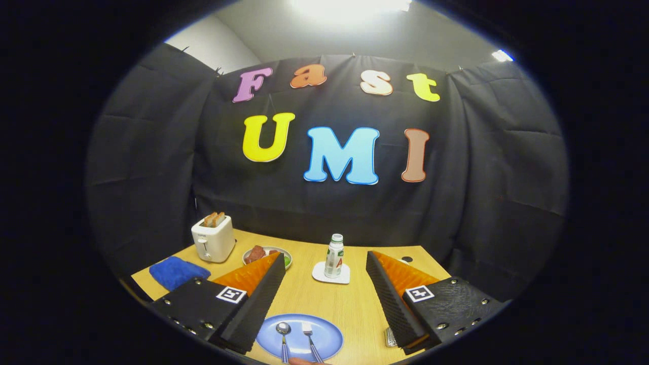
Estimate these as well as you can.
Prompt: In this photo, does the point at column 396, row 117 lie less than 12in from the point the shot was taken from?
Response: no

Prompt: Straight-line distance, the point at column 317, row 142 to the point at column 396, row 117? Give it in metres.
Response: I'd say 0.430m.

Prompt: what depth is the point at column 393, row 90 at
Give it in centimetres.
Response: 69.4cm, roughly.

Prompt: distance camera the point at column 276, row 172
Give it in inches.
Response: 31.5in, roughly.

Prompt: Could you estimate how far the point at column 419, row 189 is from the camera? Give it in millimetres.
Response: Estimated at 745mm.

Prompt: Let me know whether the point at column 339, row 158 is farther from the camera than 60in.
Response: no

